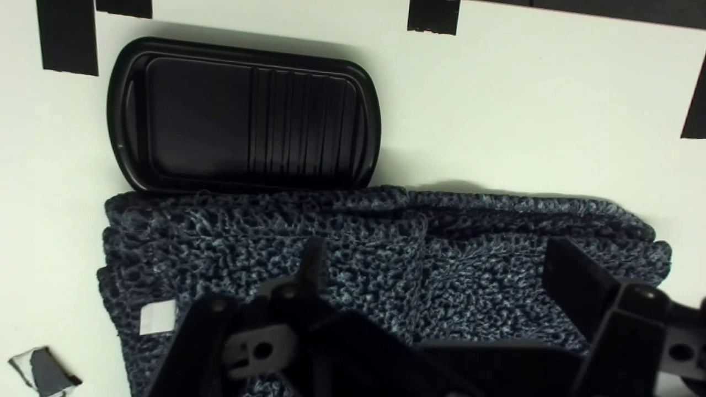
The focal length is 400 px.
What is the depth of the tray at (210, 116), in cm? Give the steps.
Physical size: about 26.4 cm
Edges: (106, 114), (379, 114)
Size in the image = 379 - 106 = 273 px
Distance from the camera = focal length * physical size / size in the image = 400 * 26.4 / 273 = 38.7 cm
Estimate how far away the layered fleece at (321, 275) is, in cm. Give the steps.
Physical size: about 60.2 cm
Edges: (102, 297), (664, 241)
Size in the image = sqrt((664 - 102)^2 + (297 - 241)^2) = 565 px
Distance from the camera = focal length * physical size / size in the image = 400 * 60.2 / 565 = 42.6 cm
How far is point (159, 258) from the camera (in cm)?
39.4
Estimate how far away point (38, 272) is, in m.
0.47
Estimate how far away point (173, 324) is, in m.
0.41
